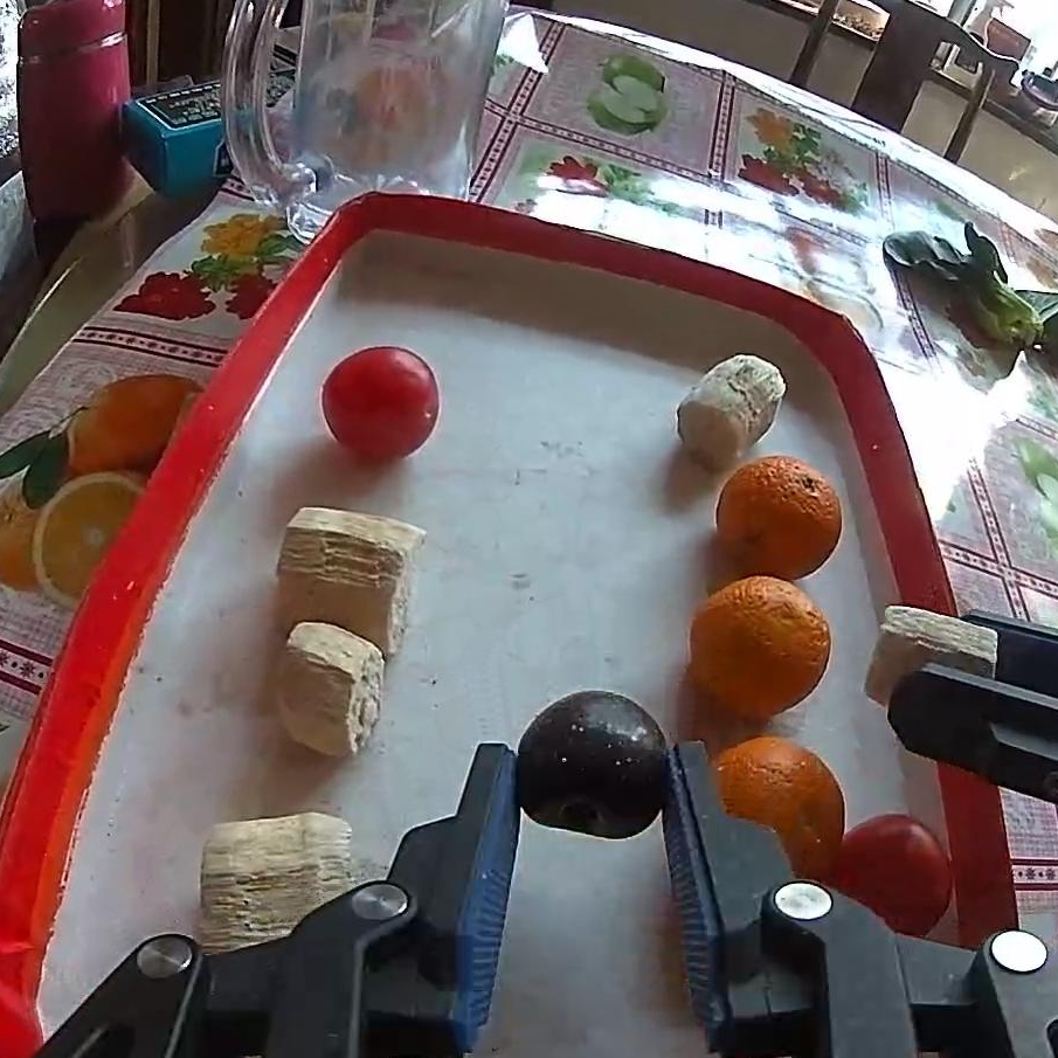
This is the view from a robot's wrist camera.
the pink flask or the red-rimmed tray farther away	The pink flask.
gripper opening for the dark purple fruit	1 in.
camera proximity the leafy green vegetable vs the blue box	The blue box.
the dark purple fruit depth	5 in.
